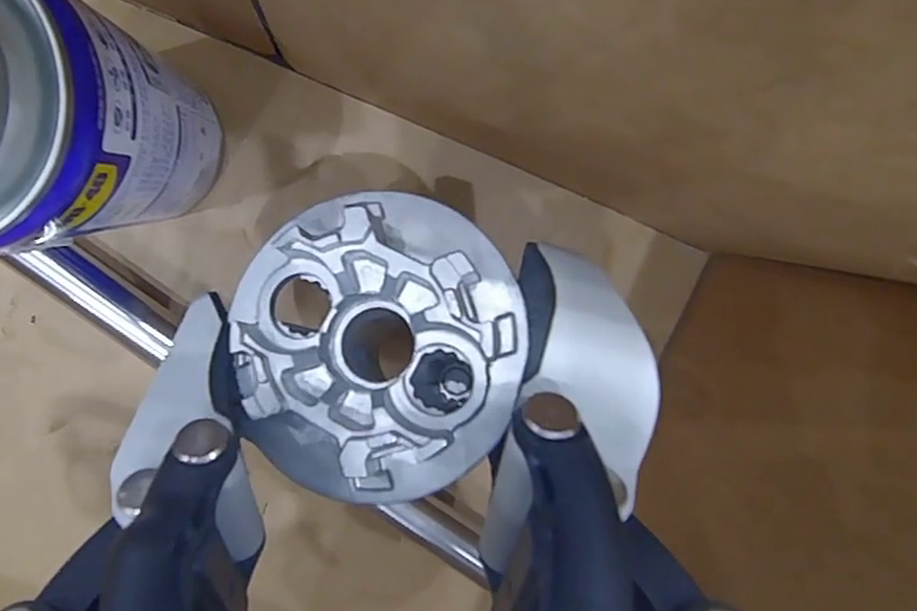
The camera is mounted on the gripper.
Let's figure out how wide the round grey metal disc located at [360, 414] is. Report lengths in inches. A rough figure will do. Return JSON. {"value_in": 2}
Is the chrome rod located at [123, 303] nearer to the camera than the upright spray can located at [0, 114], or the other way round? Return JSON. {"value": "upright spray can"}
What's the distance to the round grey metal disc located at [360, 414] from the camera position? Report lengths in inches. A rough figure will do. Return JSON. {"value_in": 4}
